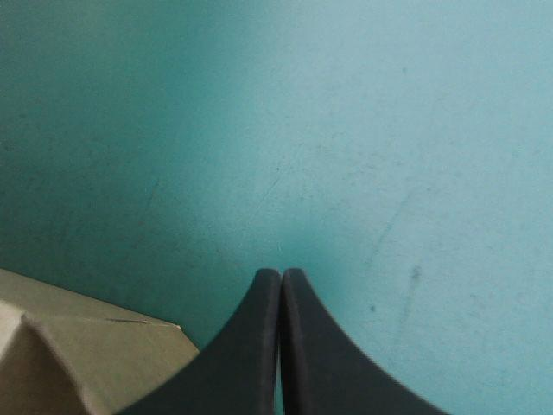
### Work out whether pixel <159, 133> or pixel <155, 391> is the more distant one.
pixel <159, 133>

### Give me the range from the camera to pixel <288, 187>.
30.6 cm

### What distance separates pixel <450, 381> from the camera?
28.3 cm

